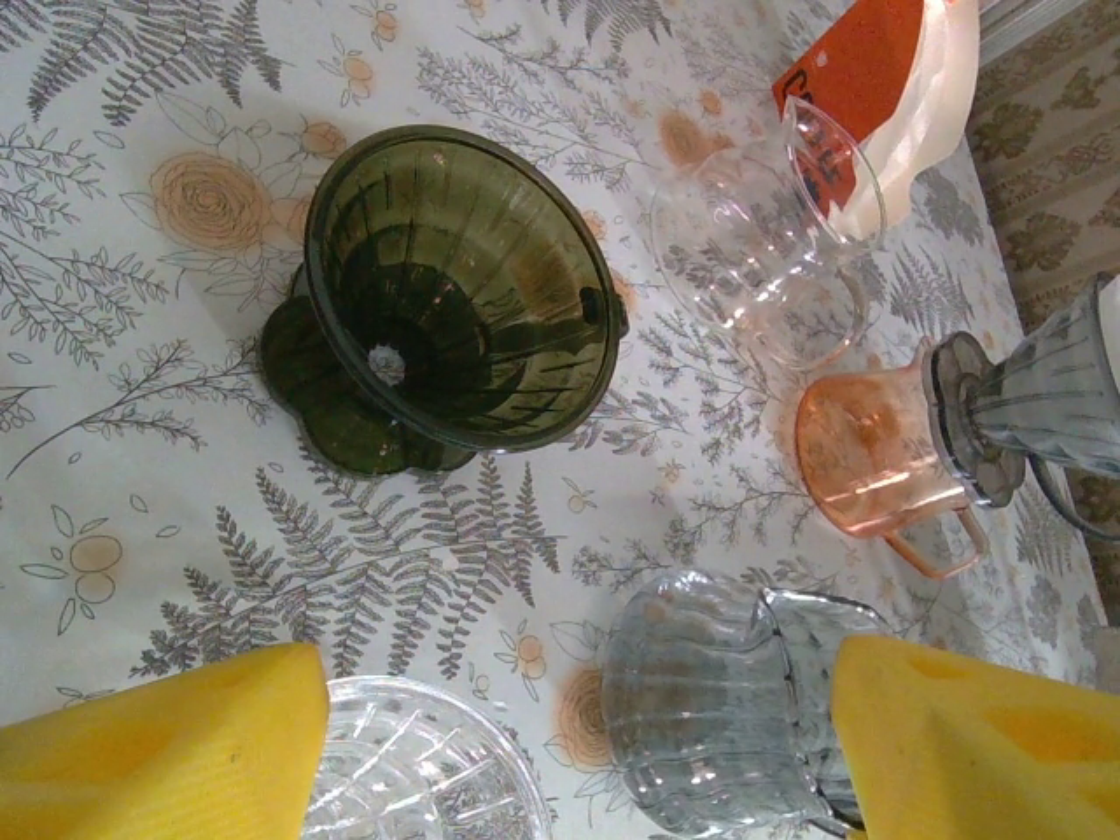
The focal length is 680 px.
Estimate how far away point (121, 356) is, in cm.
21.9
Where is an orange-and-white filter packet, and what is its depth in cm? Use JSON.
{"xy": [884, 79], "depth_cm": 43.4}
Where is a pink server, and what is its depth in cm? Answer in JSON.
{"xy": [875, 455], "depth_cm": 38.7}
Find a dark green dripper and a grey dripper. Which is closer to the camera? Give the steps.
Dark green dripper: at (447, 298), depth ≈ 26.5 cm
Grey dripper: at (1042, 399), depth ≈ 31.1 cm
Depths: 26.5 < 31.1
Closer to the camera: dark green dripper
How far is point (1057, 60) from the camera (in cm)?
73.8
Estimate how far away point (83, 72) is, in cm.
23.4
